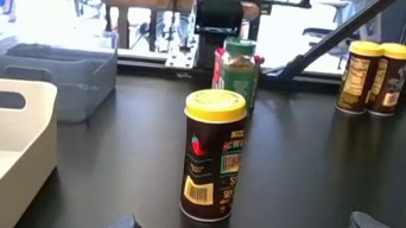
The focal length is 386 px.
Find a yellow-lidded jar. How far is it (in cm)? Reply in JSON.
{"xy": [211, 154], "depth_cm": 32.6}
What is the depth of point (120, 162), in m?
0.455
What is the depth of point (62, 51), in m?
0.587
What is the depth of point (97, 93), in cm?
55.1
